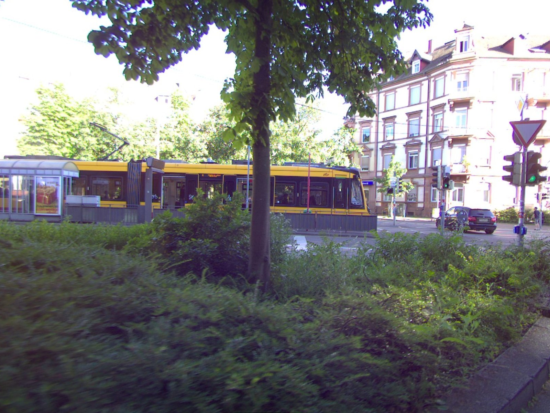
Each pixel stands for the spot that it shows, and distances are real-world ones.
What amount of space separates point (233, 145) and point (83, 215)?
15.1 metres

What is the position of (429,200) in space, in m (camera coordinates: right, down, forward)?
(17.05, -0.60, 37.72)

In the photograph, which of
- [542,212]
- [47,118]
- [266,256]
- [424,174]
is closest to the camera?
[266,256]

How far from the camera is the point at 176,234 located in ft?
17.7

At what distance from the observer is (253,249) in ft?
14.2

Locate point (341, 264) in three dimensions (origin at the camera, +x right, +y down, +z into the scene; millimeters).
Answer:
(1123, 942, 5714)

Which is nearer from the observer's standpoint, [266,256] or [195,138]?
[266,256]

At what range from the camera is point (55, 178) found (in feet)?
53.6

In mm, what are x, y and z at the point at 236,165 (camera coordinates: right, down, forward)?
(-2075, -2139, 18241)

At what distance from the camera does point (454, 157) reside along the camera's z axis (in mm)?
35690

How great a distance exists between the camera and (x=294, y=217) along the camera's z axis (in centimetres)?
1604

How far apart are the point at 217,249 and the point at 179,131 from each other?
31.3m

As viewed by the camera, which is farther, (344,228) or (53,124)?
(53,124)

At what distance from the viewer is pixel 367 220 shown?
15918mm

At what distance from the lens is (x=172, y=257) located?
4.70 m

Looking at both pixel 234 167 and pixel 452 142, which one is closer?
pixel 234 167

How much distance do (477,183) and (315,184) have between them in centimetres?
2548

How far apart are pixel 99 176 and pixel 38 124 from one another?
20417mm

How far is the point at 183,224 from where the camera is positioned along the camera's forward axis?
5.52 meters

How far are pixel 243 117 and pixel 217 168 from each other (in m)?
14.5

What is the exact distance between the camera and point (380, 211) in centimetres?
4269

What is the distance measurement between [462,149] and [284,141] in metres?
18.5

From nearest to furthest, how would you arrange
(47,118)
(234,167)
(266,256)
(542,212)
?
1. (266,256)
2. (234,167)
3. (542,212)
4. (47,118)
